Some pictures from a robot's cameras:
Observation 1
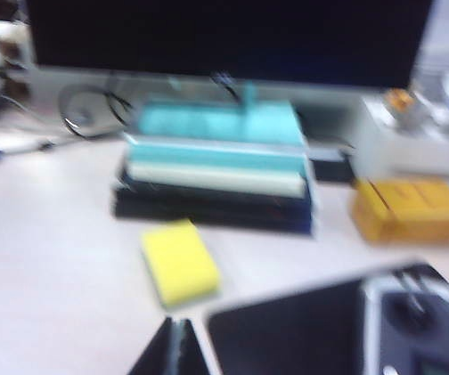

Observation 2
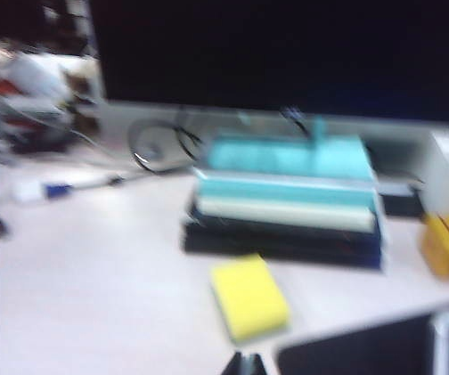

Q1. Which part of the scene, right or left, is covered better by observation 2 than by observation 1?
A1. left

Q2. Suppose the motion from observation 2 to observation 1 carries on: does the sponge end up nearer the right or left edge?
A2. left

